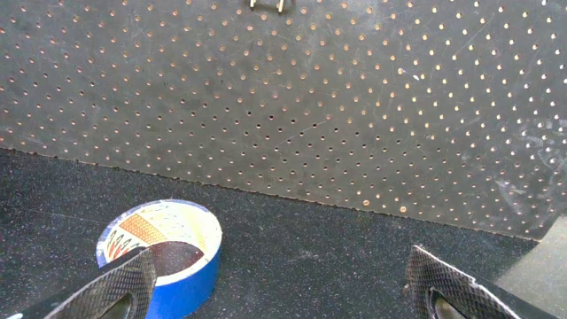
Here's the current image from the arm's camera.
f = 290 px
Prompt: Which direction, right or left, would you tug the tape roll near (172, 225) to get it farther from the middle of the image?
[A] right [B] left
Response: B

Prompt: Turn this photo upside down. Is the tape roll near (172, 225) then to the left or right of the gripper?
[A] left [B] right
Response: B

